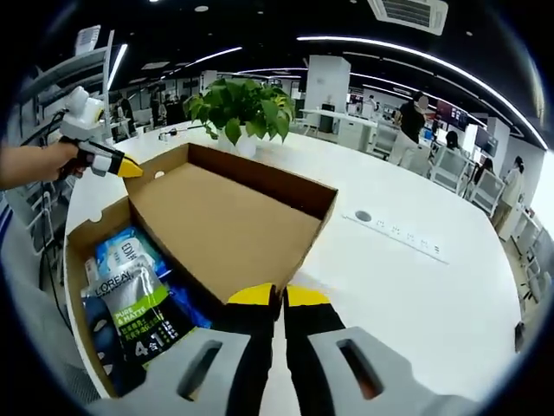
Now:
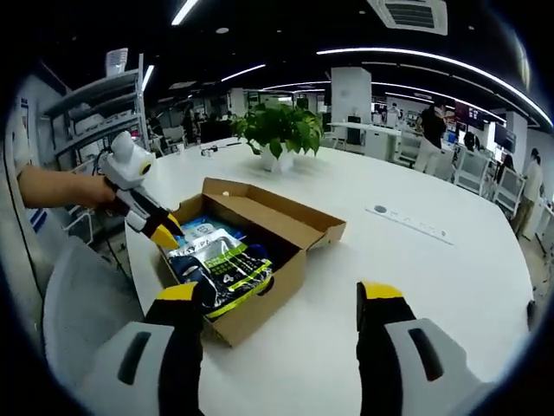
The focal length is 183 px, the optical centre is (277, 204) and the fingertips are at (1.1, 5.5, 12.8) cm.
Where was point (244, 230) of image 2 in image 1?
[168, 260]
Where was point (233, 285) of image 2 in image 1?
[147, 363]
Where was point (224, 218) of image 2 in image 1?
[149, 236]
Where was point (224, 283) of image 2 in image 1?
[137, 358]
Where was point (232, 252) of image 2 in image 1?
[148, 302]
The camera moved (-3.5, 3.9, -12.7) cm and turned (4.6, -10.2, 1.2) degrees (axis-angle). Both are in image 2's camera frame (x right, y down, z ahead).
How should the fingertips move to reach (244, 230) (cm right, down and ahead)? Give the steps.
In image 1: (168, 260)
Lens distortion: too large to triangulate
Estimated depth ≈ 32.3 cm
Right of the camera ≈ -6.0 cm
Down from the camera ≈ 4.5 cm
Offset = (right, down, depth) - fingertips = (-6.0, 4.5, 32.3) - (1.1, 5.5, 12.8) = (-7.1, -1.0, 19.5) cm
Between the fingers? no
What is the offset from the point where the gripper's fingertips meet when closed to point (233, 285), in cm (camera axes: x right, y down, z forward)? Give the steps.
In image 1: (147, 363)
Lens distortion: too large to triangulate
Estimated depth ≈ 21.1 cm
Right of the camera ≈ -5.6 cm
Down from the camera ≈ 10.2 cm
Offset = (right, down, depth) - fingertips = (-5.6, 10.2, 21.1) - (1.1, 5.5, 12.8) = (-6.7, 4.7, 8.3) cm
Between the fingers? no
